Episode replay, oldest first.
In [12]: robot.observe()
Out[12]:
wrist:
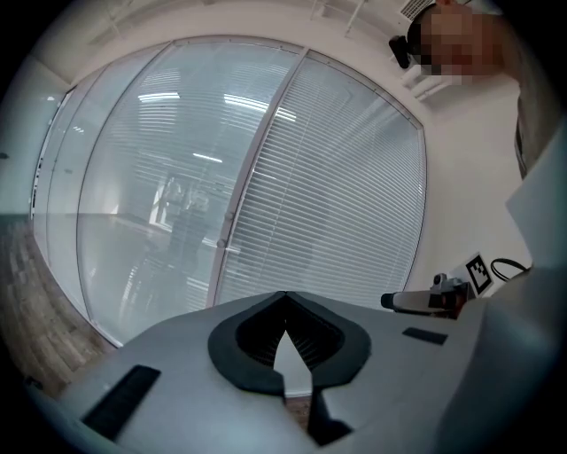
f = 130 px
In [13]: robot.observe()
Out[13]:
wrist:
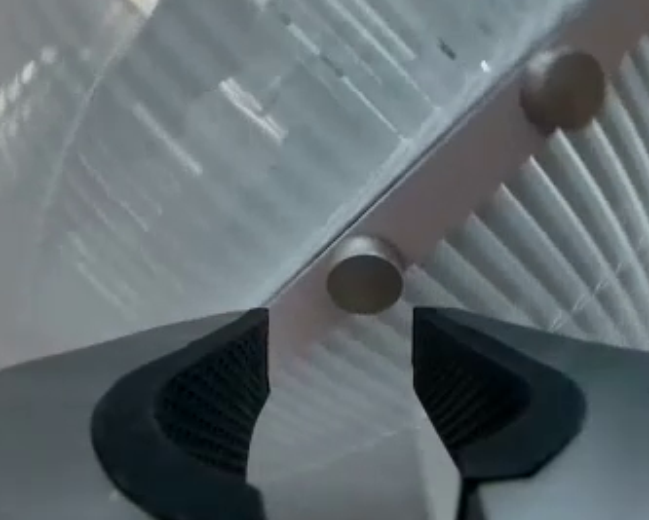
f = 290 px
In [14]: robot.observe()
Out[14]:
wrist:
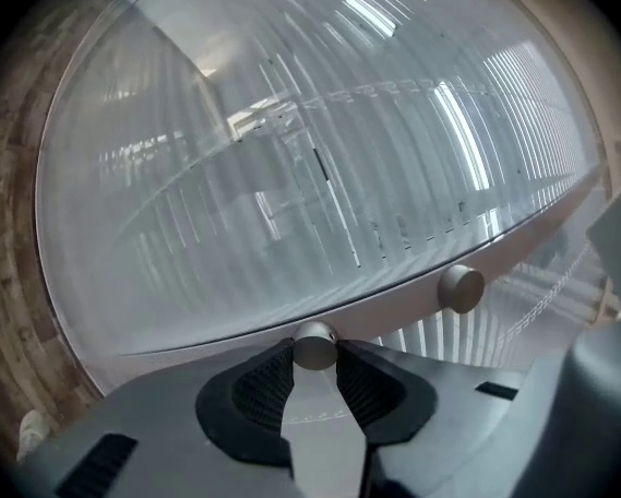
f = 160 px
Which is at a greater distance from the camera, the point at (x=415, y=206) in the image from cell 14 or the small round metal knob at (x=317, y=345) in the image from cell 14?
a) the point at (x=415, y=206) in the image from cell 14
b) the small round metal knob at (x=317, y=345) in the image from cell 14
a

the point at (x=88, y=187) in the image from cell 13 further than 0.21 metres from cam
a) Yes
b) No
b

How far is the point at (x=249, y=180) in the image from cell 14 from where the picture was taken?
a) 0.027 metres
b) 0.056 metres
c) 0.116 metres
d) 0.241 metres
c

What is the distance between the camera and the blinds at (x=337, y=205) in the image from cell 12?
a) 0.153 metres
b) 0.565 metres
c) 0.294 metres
b

